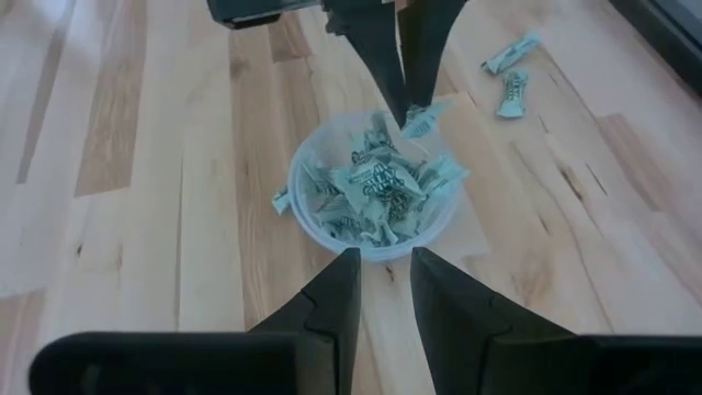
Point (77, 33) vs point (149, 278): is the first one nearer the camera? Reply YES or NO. NO
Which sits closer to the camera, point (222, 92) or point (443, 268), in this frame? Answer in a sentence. Between point (222, 92) and point (443, 268), the lens is nearest to point (443, 268).
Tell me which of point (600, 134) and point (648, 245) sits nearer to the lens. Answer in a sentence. Comparing point (600, 134) with point (648, 245), the nearer to the camera is point (648, 245).
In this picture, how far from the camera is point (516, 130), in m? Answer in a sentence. The distance from the camera to point (516, 130) is 0.299 m.
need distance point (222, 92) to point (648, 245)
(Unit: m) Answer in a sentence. Point (222, 92) and point (648, 245) sit about 0.368 m from each other.
